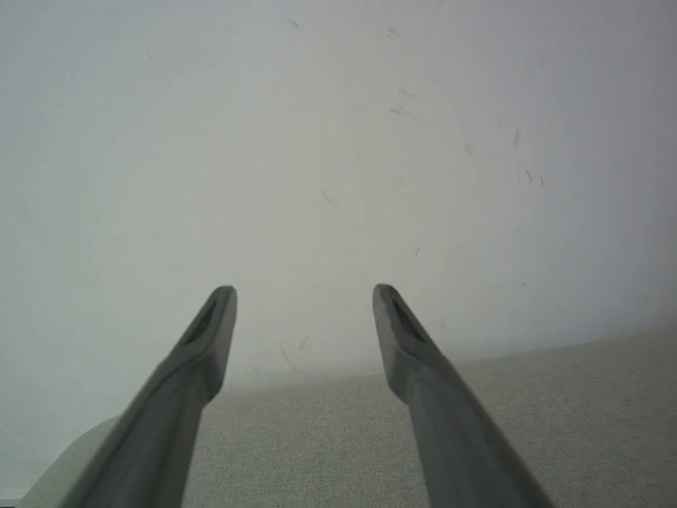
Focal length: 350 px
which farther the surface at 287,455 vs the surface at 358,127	the surface at 358,127
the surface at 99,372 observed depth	0.568 m
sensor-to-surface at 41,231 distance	0.477 m
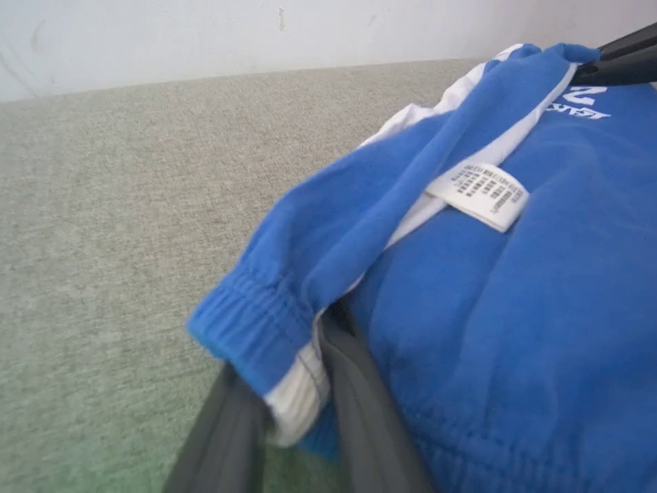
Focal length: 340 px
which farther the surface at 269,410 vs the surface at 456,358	the surface at 456,358
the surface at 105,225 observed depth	0.132 m
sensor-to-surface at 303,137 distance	0.180 m
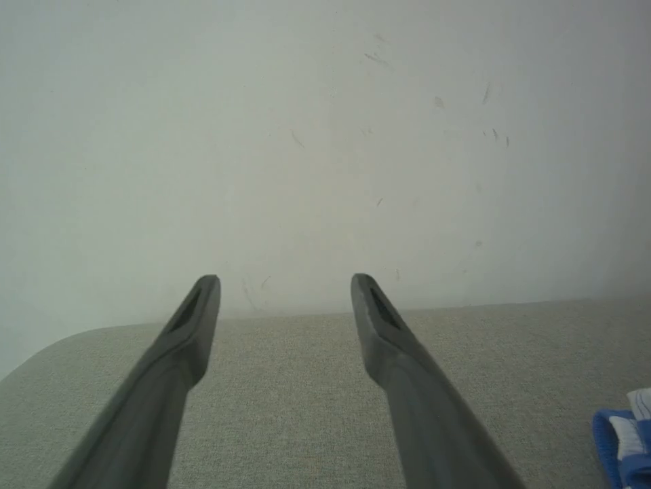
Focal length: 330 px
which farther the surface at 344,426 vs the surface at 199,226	the surface at 199,226
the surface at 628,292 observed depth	0.589 m
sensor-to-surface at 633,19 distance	0.439 m
